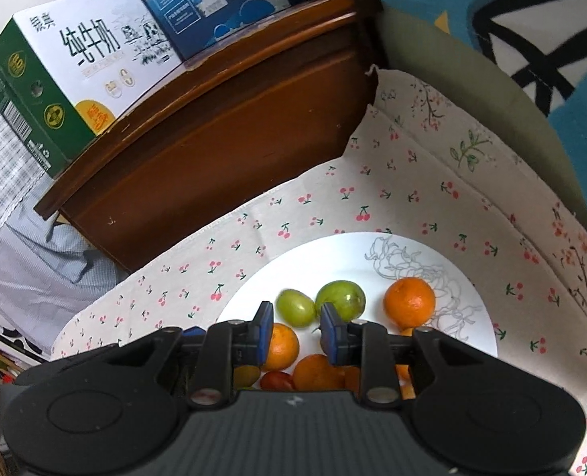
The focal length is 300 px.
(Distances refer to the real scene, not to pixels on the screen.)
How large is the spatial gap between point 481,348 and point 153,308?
0.310 m

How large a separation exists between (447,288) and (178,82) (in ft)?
0.913

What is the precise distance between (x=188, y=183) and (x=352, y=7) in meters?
0.260

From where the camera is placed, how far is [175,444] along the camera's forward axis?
0.040m

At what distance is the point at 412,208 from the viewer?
23.7 cm

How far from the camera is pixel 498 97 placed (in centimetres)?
12.0

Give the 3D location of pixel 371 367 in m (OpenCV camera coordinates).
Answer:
(0.020, 0.033, 0.069)

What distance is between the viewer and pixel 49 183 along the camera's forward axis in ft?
1.660

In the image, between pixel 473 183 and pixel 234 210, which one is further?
pixel 234 210

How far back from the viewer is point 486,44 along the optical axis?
0.102 m

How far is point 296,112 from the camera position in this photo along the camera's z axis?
0.290 meters

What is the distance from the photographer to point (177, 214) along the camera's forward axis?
36.2 centimetres

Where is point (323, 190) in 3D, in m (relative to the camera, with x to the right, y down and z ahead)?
(0.030, -0.048, 0.298)

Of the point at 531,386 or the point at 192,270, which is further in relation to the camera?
the point at 192,270

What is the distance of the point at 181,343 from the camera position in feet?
0.286

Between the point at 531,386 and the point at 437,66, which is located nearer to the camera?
the point at 531,386

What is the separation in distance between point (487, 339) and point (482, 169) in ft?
0.340
